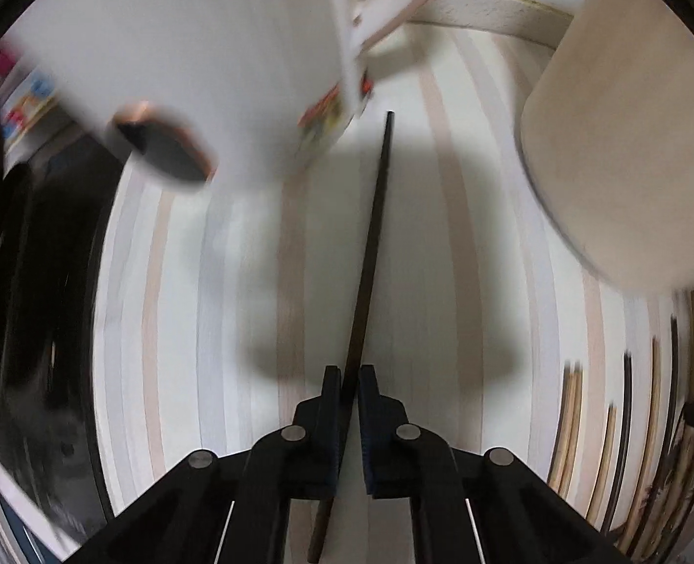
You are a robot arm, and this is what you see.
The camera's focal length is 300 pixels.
Q: What distance is the dark chopstick at (371, 267) from the camera at? A rough figure will do. Reply in plain English.
A: I'd say 14 centimeters.
Q: Can you tell if the spot at (198, 61) is more than 12 centimeters away from the camera?
A: No
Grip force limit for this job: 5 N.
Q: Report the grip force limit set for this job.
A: The grip force limit is 5 N.
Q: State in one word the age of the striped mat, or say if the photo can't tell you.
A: Unknown
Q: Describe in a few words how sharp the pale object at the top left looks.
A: Blurry and out of focus
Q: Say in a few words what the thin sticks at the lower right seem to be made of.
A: Wood or bamboo, it seems
Q: What depth would a depth sensor at the camera report for the surface at (458, 219)? A rough figure will do. Reply in plain English.
A: Somewhere near 14 centimeters.
